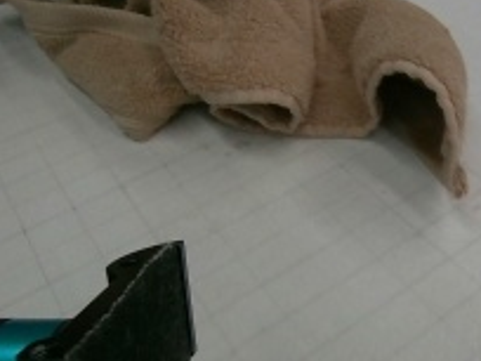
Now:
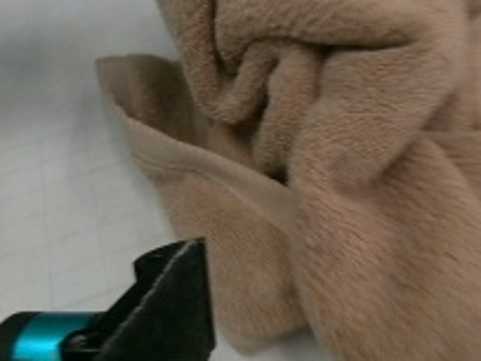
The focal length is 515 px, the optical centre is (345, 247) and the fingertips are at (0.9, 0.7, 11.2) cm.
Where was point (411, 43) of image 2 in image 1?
out of view
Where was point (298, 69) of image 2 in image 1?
out of view
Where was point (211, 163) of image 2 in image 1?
[94, 15]
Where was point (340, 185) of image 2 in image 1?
out of view
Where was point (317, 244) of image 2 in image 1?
[171, 19]
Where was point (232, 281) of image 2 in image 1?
[123, 80]
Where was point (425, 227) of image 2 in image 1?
[239, 10]
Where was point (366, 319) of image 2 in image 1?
[210, 58]
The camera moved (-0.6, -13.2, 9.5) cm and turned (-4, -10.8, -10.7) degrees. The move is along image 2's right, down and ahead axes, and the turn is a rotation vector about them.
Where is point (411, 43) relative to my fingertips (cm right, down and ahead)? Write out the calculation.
Same point in image 1: out of view, so can't triangulate
Estimated depth ≈ 16.6 cm
Right of the camera = (x - centre x) × depth / focal length = (411 - 345) × 16.6 / 515 = 2.1 cm
Down from the camera = (y - centre y) × depth / focal length = (43 - 247) × 16.6 / 515 = -6.6 cm
Offset = (right, down, depth) - fingertips = (2.1, -6.6, 16.6) - (0.9, 0.7, 11.2) = (1.2, -7.3, 5.4) cm
Between the fingers? no
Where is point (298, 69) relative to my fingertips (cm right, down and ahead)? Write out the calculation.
Same point in image 1: out of view, so can't triangulate
Estimated depth ≈ 18.1 cm
Right of the camera = (x - centre x) × depth / focal length = (298 - 345) × 18.1 / 515 = -1.7 cm
Down from the camera = (y - centre y) × depth / focal length = (69 - 247) × 18.1 / 515 = -6.3 cm
Offset = (right, down, depth) - fingertips = (-1.7, -6.3, 18.1) - (0.9, 0.7, 11.2) = (-2.6, -7.0, 6.9) cm
Between the fingers? no
